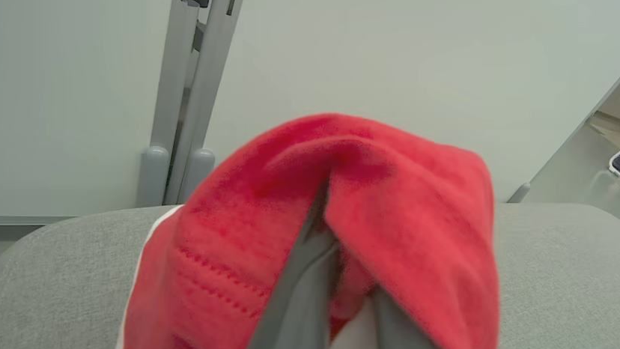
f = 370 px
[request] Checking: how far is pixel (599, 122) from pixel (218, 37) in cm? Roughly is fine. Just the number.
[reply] 402
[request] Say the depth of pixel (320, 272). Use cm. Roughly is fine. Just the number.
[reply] 8
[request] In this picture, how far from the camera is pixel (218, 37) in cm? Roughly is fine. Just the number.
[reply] 50
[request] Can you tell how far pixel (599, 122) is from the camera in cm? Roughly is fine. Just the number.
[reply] 327
